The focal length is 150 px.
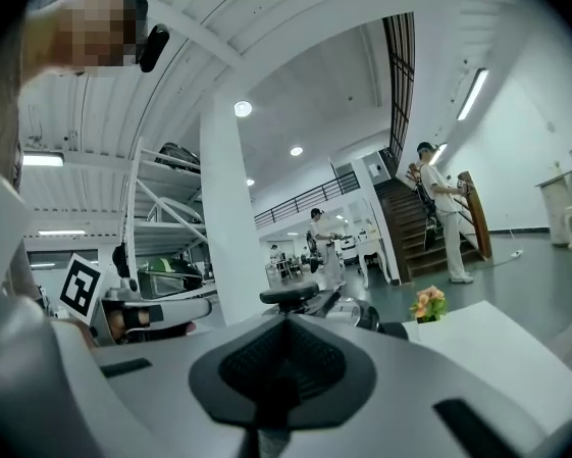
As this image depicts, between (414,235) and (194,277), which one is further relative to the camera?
(414,235)

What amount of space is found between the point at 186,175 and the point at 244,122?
487.2cm

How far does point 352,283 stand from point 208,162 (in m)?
3.103

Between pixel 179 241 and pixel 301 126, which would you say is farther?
pixel 301 126

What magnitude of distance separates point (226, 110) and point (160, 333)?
5.261 feet

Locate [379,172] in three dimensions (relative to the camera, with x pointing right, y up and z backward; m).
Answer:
(4.352, 2.656, -6.331)

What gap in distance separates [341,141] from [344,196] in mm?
2490

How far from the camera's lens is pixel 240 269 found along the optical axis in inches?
32.89

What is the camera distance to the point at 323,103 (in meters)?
4.500

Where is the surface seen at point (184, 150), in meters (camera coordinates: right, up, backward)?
(-0.771, 0.605, -0.979)

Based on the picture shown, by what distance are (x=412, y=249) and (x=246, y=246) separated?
2861 mm

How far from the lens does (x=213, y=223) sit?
890 millimetres

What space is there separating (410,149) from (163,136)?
16.291 feet

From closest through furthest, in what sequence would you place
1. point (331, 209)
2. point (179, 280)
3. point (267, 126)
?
1. point (179, 280)
2. point (267, 126)
3. point (331, 209)

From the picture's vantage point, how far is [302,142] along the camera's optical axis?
6.191 m

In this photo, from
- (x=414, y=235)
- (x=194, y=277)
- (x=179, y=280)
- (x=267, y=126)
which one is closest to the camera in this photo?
(x=179, y=280)

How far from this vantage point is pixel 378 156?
625.3 centimetres

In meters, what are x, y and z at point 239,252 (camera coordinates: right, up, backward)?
(-0.274, -0.136, -0.868)

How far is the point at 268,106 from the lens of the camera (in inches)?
167.15

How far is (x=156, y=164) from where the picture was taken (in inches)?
31.92

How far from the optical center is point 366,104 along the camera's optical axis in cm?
462.6

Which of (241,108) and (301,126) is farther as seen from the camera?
(301,126)

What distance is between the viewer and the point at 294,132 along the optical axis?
18.352 ft
